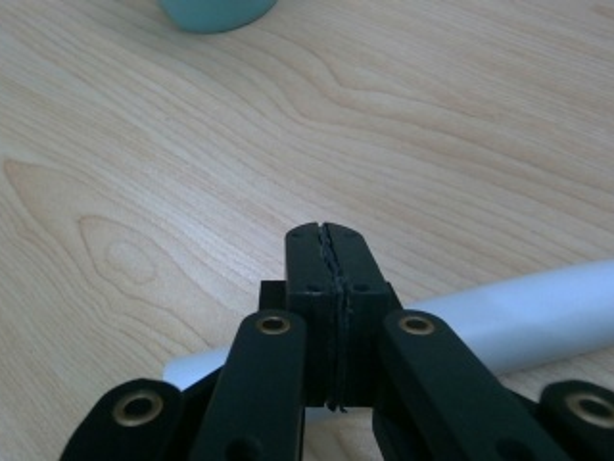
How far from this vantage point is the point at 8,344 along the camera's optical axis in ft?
0.462

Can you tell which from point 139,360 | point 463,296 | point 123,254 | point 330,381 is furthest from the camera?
point 123,254

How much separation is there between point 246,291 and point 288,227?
29 millimetres

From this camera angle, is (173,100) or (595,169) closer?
(595,169)

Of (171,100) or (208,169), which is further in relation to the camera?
(171,100)

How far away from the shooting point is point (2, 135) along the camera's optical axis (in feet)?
0.632

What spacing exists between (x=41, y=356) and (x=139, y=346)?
0.035 metres

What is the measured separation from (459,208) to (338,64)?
9.2cm

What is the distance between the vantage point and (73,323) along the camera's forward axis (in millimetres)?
143

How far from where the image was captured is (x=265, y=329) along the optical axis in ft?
0.235

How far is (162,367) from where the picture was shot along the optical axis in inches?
5.27

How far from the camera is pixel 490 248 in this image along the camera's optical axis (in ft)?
0.485

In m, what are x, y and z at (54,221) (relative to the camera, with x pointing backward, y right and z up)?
(-0.165, -0.104, 0.004)

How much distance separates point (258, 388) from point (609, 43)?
22.3 centimetres

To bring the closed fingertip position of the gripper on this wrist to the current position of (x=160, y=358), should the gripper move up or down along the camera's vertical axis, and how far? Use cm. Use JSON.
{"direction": "down", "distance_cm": 3.6}

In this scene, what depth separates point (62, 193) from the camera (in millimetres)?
173

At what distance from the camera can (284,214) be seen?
6.29 inches

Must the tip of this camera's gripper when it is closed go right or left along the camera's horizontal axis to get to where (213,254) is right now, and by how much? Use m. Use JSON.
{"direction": "left", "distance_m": 0.037}

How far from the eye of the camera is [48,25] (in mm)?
233

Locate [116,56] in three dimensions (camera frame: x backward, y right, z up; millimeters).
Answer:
(-215, -101, 92)

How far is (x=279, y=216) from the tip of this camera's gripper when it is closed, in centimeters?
5.0

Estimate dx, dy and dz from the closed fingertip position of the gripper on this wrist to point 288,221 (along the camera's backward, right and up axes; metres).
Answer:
(-0.045, -0.010, 0.010)

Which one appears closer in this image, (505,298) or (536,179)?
(505,298)

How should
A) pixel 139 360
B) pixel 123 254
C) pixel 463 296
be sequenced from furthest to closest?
pixel 123 254 > pixel 139 360 > pixel 463 296

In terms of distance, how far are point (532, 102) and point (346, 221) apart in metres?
0.097

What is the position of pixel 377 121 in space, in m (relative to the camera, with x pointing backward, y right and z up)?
(-0.180, 0.030, 0.046)
